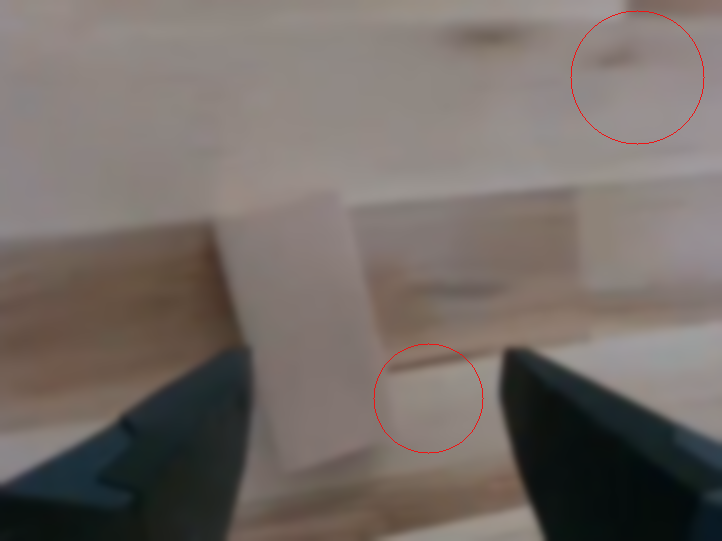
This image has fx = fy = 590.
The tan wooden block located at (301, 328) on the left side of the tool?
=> yes
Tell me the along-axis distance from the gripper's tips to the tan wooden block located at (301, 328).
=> I'd say 0.029 meters.
